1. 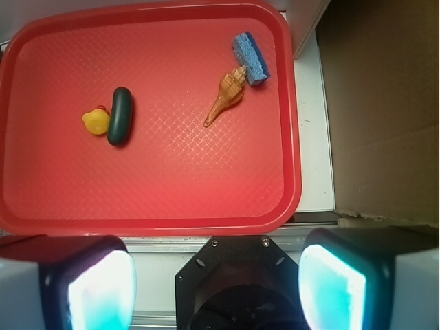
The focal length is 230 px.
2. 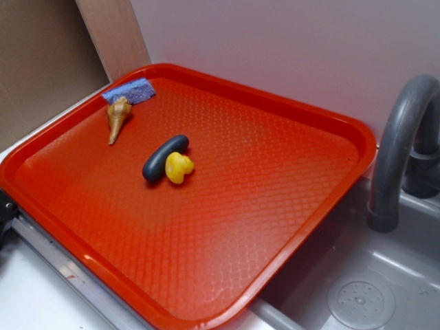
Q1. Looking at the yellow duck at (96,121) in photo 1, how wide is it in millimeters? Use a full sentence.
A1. The yellow duck at (96,121) in photo 1 has a width of 34 mm.

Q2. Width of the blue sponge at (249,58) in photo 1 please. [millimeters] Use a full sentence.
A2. In reality, the blue sponge at (249,58) in photo 1 is 30 mm wide.

